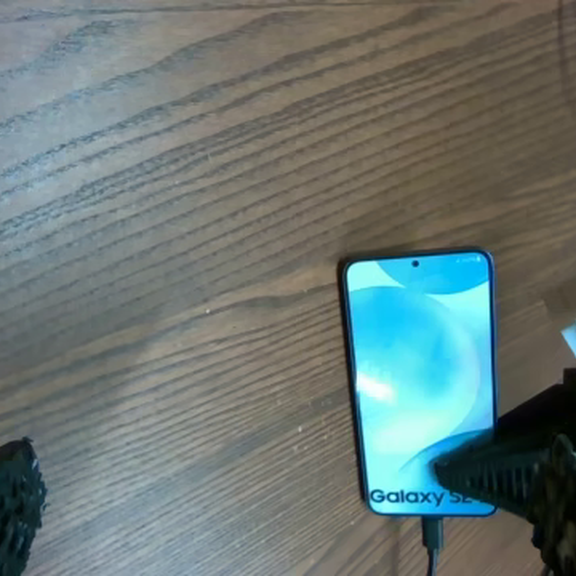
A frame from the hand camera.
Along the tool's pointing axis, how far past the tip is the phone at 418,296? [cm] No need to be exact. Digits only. 17
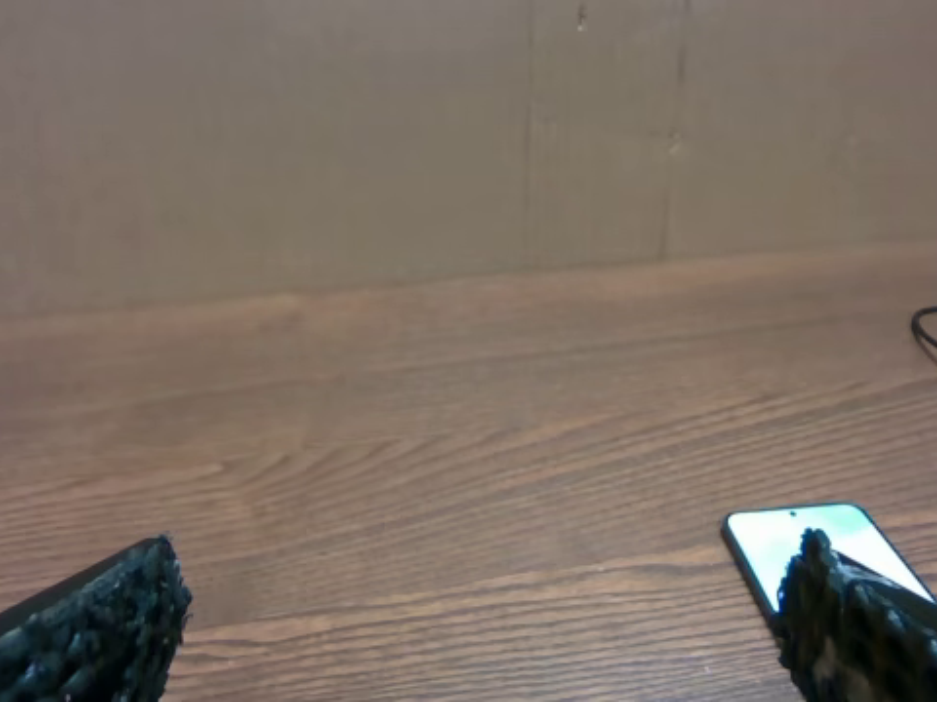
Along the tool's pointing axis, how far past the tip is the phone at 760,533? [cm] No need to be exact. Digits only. 17
